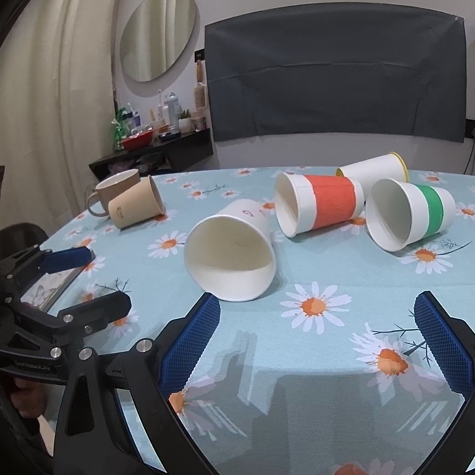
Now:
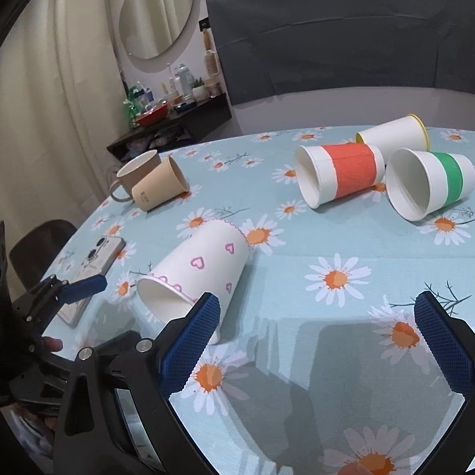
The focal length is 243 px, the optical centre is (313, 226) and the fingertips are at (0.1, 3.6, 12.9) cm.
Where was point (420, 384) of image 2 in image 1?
[411, 412]
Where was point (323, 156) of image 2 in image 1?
[304, 183]
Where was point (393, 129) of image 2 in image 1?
[374, 165]
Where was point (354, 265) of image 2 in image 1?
[334, 293]
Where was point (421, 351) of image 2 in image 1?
[412, 375]
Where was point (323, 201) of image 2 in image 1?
[301, 230]
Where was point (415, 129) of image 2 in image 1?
[396, 165]
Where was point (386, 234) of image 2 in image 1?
[366, 264]
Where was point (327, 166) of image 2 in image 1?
[307, 193]
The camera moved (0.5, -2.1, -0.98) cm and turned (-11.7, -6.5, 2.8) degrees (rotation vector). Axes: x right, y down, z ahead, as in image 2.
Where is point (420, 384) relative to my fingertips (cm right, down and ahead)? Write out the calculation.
In image 1: (411, 412)
Lens distortion: too large to triangulate
Estimated depth: about 12.5 cm
Right of the camera: about 7.1 cm
Down from the camera: about 10.5 cm
Offset = (right, down, depth) - fingertips = (7.1, 10.5, 12.5) - (0.1, 3.6, 12.9) = (7.0, 6.9, -0.4) cm
If I closed now, would that point be between the fingertips? no
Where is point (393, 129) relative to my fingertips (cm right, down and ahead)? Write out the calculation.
In image 1: (374, 165)
Lens distortion: too large to triangulate
Estimated depth: about 29.7 cm
Right of the camera: about 10.7 cm
Down from the camera: about -13.1 cm
Offset = (right, down, depth) - fingertips = (10.7, -13.1, 29.7) - (0.1, 3.6, 12.9) = (10.6, -16.7, 16.8) cm
If I closed now, would that point be between the fingertips? no
